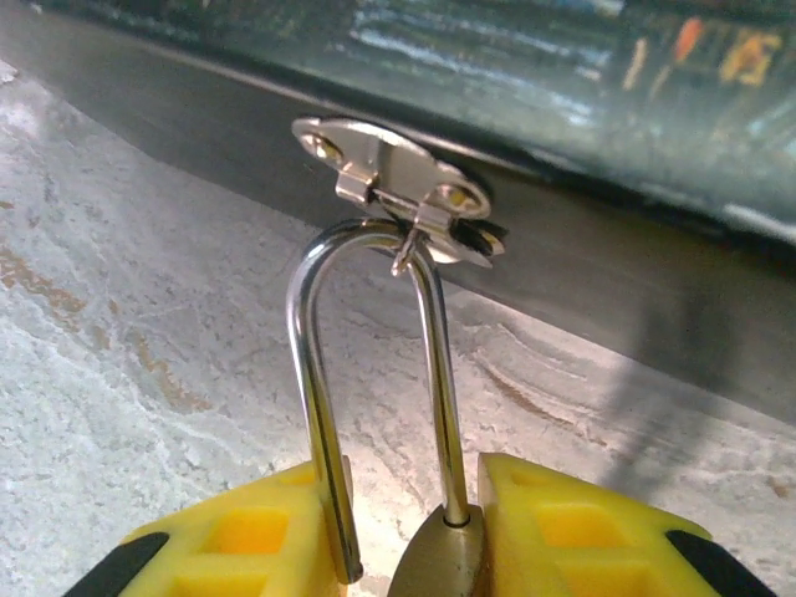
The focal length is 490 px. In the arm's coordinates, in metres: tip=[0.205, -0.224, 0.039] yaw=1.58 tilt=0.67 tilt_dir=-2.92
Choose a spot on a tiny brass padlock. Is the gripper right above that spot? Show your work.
Tiny brass padlock: at (442, 560)
Going straight down, the gripper lands at: (429, 465)
Gap right in the image ~ 0.008 m
Gap up in the image ~ -0.009 m
Image right, in the arm's axes = (cos(yaw), sin(yaw)) = (cos(1.58), sin(1.58)) = (-0.009, 1.000)
Image up, in the arm's axes = (-sin(yaw), cos(yaw)) = (-1.000, -0.009)
Move = gap right * image right + gap up * image up = 0.008 * (-0.009, 1.000) + (-0.009) * (-1.000, -0.009) = (0.009, 0.008) m
New position = tip + move = (0.205, -0.224) + (0.009, 0.008) = (0.214, -0.216) m
Length of the move = sqrt(0.009**2 + 0.008**2) = 0.012 m
Lined up (within 0.02 m)? 0.012 < 0.02, so yes
